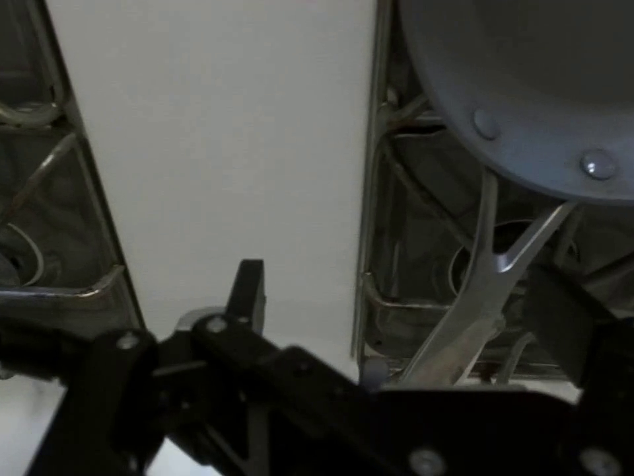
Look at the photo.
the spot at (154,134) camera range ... 28.1 centimeters.
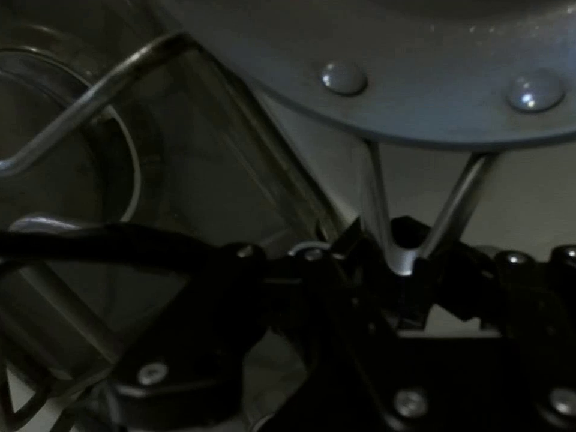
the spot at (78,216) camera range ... 19.6 centimeters.
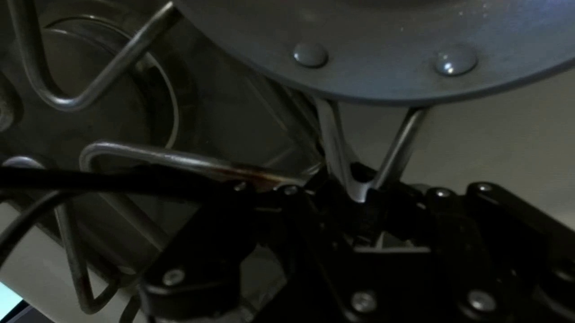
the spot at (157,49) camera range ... 18.0 centimeters.
